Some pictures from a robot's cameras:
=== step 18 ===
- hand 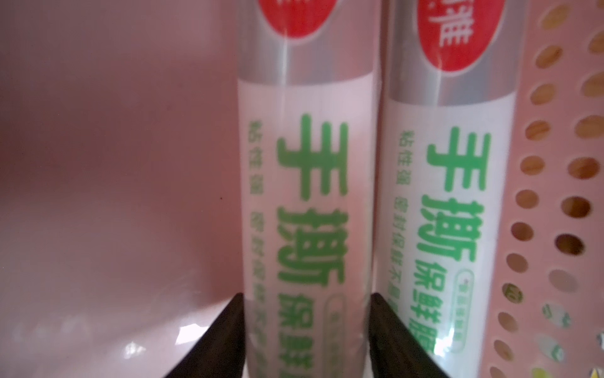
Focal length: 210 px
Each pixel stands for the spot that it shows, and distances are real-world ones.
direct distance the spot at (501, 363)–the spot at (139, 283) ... 0.170 m
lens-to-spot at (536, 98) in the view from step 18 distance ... 0.083 m
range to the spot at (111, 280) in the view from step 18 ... 0.088 m
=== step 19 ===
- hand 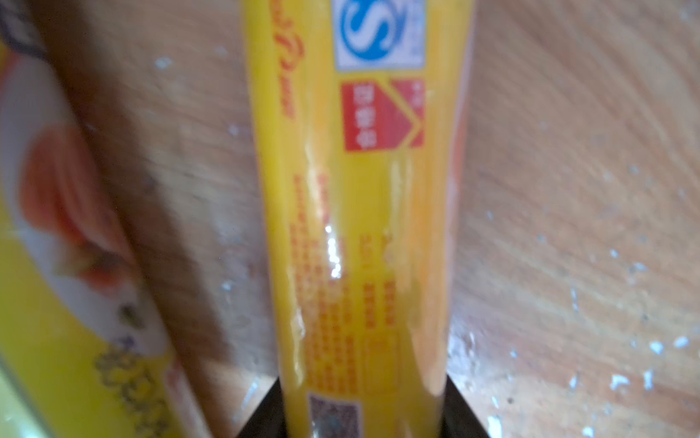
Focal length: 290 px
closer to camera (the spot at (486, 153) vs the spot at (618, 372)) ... the spot at (486, 153)
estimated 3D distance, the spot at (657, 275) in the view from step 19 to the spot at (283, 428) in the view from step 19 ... 0.121 m
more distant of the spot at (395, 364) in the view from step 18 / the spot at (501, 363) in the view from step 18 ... the spot at (501, 363) in the view from step 18
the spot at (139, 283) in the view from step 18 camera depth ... 0.091 m
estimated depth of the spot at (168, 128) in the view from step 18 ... 0.085 m
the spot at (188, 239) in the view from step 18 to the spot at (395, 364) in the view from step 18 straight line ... 0.090 m
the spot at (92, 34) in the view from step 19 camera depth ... 0.072 m
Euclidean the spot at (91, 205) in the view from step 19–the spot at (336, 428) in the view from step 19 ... 0.070 m
